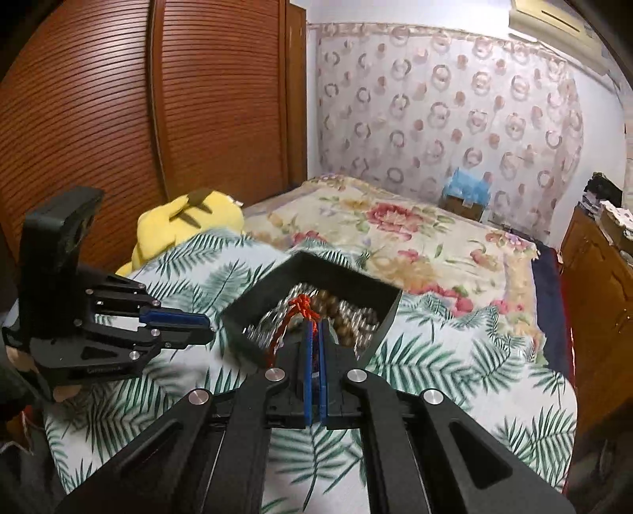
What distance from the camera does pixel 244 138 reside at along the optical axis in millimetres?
999

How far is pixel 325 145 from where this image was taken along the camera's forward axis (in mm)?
2104

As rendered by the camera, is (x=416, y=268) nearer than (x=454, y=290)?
No

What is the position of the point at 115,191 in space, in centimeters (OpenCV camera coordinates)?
(-71.7, -27.2, 62.4)

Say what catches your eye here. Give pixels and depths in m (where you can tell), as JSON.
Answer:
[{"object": "red cord bracelet", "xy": [302, 307]}, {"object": "floral bedspread", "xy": [396, 233], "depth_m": 0.983}, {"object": "slatted wooden door", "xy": [119, 119]}, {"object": "black open box", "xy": [253, 301], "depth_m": 0.244}, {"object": "yellow plush toy", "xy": [186, 222], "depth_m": 0.655}]

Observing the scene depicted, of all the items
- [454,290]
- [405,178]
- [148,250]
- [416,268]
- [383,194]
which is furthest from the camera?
[405,178]

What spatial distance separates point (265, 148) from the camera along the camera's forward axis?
1.13 meters

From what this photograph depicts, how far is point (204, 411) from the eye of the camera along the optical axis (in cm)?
6.0

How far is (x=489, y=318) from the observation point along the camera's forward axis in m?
0.48

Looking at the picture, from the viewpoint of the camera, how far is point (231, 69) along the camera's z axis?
0.75 metres

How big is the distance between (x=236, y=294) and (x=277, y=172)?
112.5 centimetres

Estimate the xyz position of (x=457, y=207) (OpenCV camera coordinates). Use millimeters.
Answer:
(1018, -424, 1502)

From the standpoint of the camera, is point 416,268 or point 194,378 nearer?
point 194,378

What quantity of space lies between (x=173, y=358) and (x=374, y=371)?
8.58 inches

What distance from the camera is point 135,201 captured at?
0.71m

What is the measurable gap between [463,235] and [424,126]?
110.9cm

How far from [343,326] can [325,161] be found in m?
2.23

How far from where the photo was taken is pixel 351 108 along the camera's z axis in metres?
1.76
